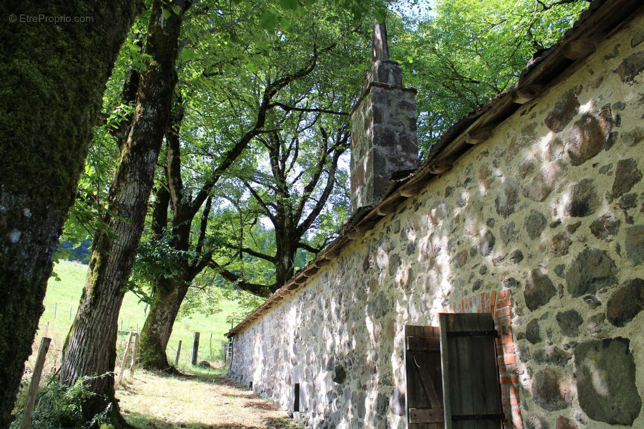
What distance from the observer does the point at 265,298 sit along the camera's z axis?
1847cm

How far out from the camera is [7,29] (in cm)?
190

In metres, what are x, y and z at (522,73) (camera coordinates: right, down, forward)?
(1.28, -0.90, 2.94)

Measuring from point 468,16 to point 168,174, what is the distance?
1026cm

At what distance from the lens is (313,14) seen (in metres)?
12.5

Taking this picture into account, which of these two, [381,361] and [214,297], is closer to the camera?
[381,361]

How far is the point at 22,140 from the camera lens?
1.81 meters

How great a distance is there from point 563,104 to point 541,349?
152 centimetres

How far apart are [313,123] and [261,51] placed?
32.1 ft

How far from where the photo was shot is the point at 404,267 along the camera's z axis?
15.4ft

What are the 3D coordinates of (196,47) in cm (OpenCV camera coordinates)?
(-235, -312, 862)

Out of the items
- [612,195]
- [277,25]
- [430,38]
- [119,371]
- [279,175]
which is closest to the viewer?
[612,195]

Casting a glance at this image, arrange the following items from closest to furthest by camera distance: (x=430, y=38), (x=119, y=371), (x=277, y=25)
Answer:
(x=277, y=25) < (x=119, y=371) < (x=430, y=38)

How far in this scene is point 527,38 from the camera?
467 inches

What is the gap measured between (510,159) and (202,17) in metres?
7.21

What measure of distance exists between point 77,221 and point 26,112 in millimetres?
3801

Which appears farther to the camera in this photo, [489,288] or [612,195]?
[489,288]

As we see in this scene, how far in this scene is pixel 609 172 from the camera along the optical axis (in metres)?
2.52

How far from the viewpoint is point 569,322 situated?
105 inches

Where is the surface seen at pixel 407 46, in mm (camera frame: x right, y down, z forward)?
(2534, -4980, 13617)

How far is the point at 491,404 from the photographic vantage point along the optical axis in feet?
10.2

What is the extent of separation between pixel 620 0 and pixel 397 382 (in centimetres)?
367

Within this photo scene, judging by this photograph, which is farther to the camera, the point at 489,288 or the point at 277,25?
the point at 277,25
